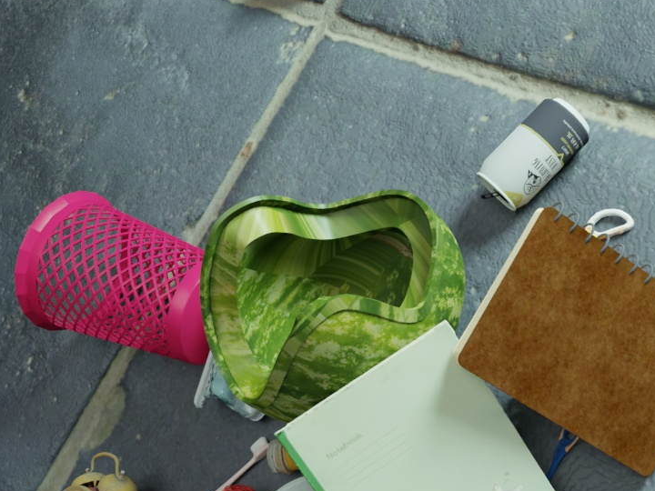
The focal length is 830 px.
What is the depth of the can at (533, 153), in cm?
88.9
